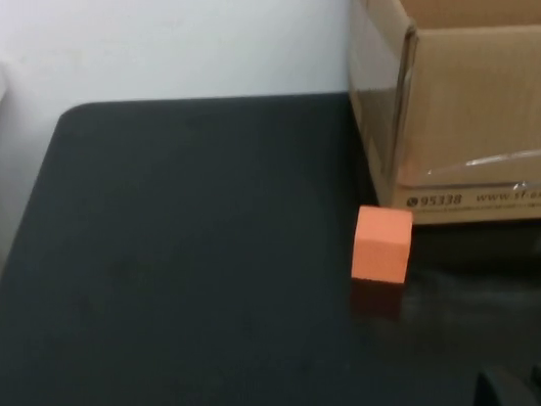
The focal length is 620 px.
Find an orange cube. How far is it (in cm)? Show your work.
Location: (382, 234)
Edges: (374, 316), (386, 209)
Size in the image = sqrt((386 - 374)^2 + (316 - 209)^2) = 108 px
Real size ≈ 7.6 cm
Distance from the camera = focal length * real size / size in the image = 620 * 7.6 / 108 = 43.6 cm
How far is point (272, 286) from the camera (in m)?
0.429
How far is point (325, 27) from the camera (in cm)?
59.6
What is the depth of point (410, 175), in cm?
43.2
